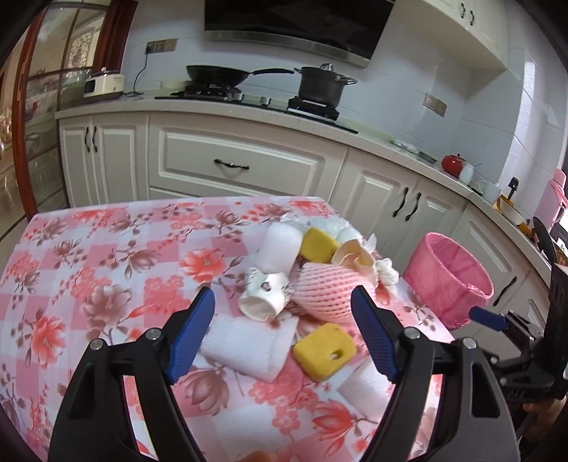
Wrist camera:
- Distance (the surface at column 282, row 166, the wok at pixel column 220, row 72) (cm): 51.5
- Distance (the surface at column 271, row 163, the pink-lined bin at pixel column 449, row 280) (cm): 62.5
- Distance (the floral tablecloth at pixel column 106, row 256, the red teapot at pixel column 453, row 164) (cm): 142.9
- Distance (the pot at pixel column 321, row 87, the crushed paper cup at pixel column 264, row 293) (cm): 84.6
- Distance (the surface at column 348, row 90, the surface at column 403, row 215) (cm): 76.9
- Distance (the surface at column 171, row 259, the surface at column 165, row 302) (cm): 8.1
